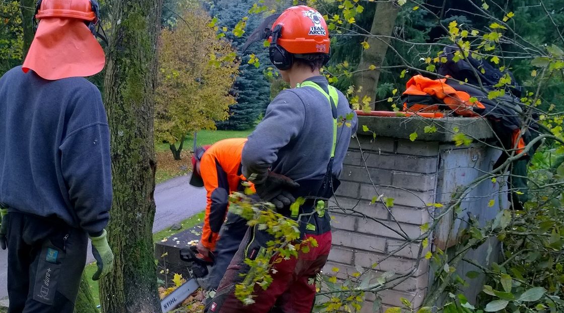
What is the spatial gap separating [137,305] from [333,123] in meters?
2.50

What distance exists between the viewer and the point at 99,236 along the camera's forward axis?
310 centimetres

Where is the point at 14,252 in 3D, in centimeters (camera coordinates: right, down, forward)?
(-128, 46, 303)

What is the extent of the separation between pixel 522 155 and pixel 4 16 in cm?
970

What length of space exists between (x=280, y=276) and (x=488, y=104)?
206cm

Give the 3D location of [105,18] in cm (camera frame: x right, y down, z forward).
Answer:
(-350, -272, 1284)

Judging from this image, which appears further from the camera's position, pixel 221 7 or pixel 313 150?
pixel 221 7

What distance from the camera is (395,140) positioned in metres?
3.66

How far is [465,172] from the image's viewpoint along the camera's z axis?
405cm

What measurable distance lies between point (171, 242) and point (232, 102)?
18.9 metres

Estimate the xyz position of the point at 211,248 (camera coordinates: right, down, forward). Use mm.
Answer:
(-392, 517, 3530)

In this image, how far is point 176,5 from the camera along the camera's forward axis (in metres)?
26.4

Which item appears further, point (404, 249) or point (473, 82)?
point (473, 82)

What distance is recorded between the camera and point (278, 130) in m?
2.73

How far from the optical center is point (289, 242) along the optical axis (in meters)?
2.75

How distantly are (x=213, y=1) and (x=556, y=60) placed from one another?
30370 millimetres

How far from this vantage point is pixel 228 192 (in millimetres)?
3564

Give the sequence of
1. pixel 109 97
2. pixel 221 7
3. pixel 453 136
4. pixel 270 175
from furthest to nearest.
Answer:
1. pixel 221 7
2. pixel 109 97
3. pixel 453 136
4. pixel 270 175

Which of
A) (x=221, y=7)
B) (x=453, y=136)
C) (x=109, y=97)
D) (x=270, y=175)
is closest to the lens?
(x=270, y=175)

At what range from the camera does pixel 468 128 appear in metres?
3.74

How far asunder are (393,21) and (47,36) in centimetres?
465

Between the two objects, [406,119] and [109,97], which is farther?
[109,97]

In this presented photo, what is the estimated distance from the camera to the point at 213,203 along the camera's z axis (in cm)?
356
